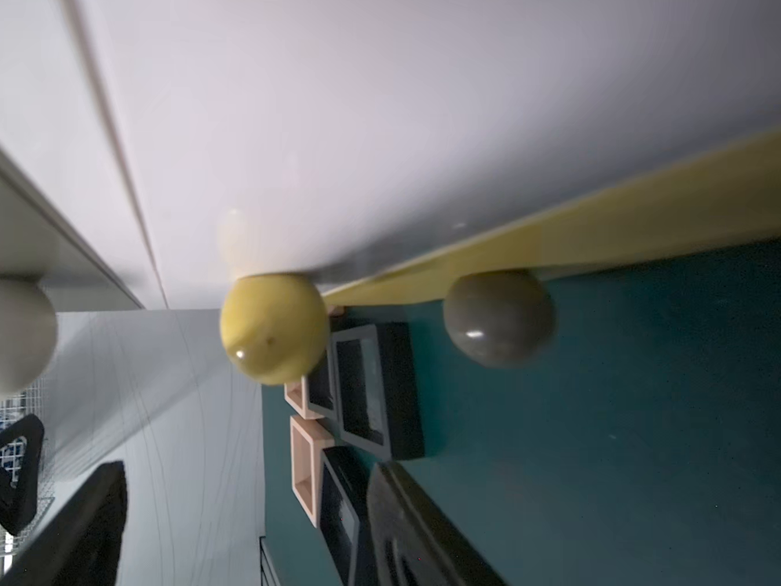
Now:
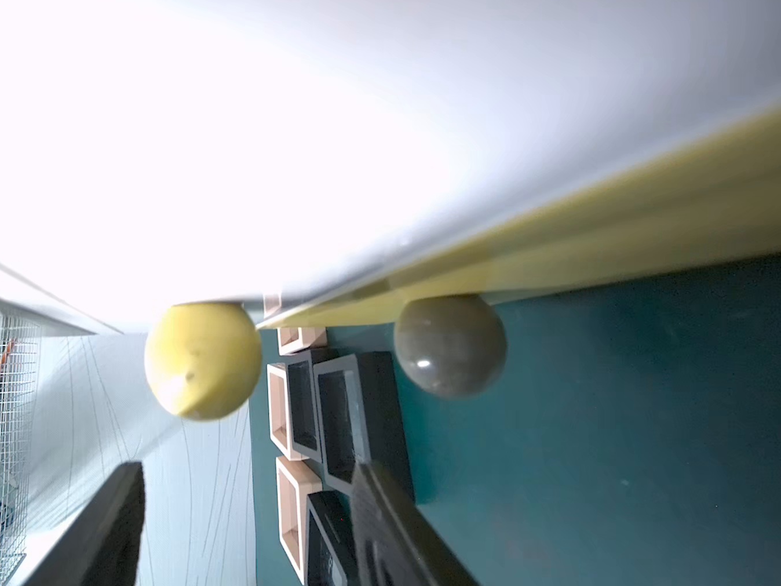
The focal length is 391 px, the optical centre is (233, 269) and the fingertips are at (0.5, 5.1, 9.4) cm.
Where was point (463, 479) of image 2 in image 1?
[469, 436]
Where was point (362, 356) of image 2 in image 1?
[382, 326]
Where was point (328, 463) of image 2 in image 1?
[344, 422]
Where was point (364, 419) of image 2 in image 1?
[382, 383]
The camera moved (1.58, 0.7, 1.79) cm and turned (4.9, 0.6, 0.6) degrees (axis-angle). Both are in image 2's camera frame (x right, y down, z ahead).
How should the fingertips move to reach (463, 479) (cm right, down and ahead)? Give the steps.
Same point in image 1: (469, 436)
Lens distortion: small
With the camera's turn undone = (469, 436) rotated by (-4.9, -0.6, -0.6) degrees = (475, 473)
Disparity in x = 475 - 463 = 12 px
Pixels from centre = 475 - 233 = 242 px
Depth = (focal length * move right - pixels from centre * move ahead) / disparity = (391 * 1.58 - 242 * 1.79) / 12 = (617.78 - 433.18) / 12 = 184.6 / 12 = 15.4 cm
Right of the camera ~ 9.1 cm
Down from the camera ~ 7.7 cm
Offset = (right, down, depth) - fingertips = (9.1, 7.7, 15.4) - (0.5, 5.1, 9.4) = (8.6, 2.6, 6.0) cm
Between the fingers? no
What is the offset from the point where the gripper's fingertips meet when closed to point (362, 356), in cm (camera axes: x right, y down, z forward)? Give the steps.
Same point in image 1: (382, 326)
Lens distortion: small
With the camera's turn undone = (382, 326) rotated by (-4.9, -0.6, -0.6) degrees = (380, 359)
Disparity in x = 380 - 362 = 18 px
Pixels from centre = 380 - 233 = 147 px
Depth = (focal length * move right - pixels from centre * move ahead) / disparity = (391 * 1.58 - 147 * 1.79) / 18 = (617.78 - 263.13) / 18 = 354.65 / 18 = 19.7 cm
Right of the camera ~ 6.5 cm
Down from the camera ~ 4.1 cm
Offset = (right, down, depth) - fingertips = (6.5, 4.1, 19.7) - (0.5, 5.1, 9.4) = (6.0, -1.0, 10.3) cm
Between the fingers? no
